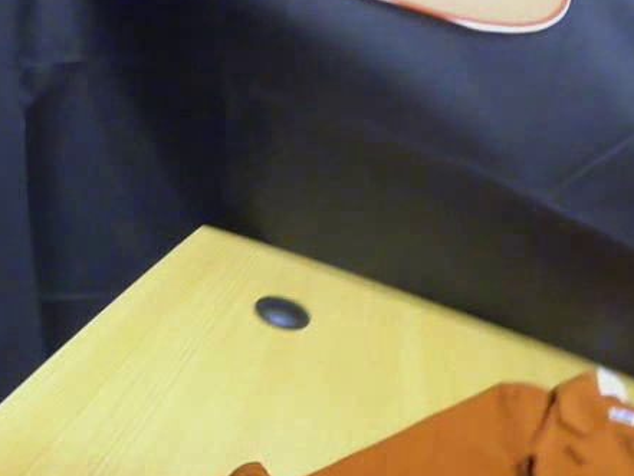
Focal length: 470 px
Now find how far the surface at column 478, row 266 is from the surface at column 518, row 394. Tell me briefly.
About 0.169 m apart.
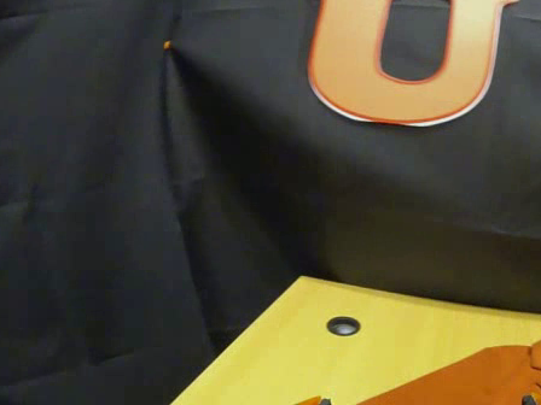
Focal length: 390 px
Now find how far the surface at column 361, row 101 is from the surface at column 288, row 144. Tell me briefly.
About 0.143 m apart.
